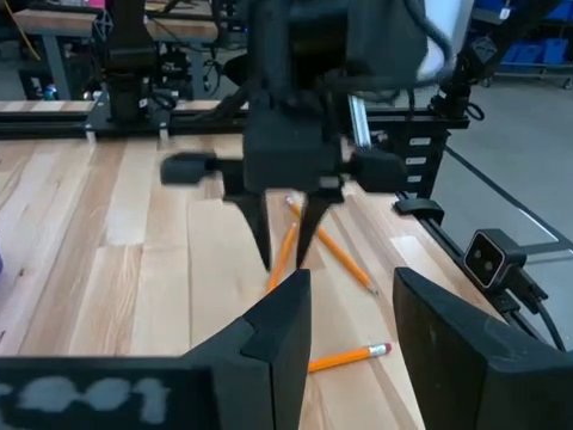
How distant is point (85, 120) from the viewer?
639 millimetres

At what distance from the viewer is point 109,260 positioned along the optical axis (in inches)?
15.37

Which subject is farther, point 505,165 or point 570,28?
point 570,28

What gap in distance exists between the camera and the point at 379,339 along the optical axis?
1.045 ft

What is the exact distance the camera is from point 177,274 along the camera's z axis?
0.378 m

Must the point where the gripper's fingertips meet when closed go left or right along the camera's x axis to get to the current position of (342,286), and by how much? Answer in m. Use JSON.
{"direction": "right", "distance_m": 0.034}

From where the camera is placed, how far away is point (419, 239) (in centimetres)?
44.1

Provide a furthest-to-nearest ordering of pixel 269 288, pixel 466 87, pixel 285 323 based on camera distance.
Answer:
pixel 466 87 → pixel 269 288 → pixel 285 323

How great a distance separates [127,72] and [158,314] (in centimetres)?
41.6

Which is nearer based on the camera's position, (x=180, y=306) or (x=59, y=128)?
(x=180, y=306)

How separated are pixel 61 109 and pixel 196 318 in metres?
0.560

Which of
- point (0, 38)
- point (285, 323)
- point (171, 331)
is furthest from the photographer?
point (0, 38)

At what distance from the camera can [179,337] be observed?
0.315 metres

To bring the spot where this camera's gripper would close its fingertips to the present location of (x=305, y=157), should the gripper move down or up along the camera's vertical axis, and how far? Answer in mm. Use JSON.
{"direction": "up", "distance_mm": 56}

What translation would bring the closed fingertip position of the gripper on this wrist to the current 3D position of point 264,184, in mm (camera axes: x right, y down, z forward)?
(-34, -40, 142)

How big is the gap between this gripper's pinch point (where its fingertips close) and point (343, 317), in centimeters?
24.2

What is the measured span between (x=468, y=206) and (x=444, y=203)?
5.63 inches

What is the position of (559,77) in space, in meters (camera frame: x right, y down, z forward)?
(3.613, -1.831, 4.792)

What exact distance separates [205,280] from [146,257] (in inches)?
2.77

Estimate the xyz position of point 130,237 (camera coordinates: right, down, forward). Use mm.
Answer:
(-163, 24, 423)

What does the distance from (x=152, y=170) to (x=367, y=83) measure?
1.324ft

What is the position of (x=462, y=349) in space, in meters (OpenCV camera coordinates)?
(0.031, 0.023, 0.064)

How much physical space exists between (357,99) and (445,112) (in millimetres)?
231

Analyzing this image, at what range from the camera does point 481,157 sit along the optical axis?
9.204ft

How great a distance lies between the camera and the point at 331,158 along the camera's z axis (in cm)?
24.2

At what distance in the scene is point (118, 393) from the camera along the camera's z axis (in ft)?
0.122

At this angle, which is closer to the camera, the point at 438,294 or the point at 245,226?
the point at 438,294
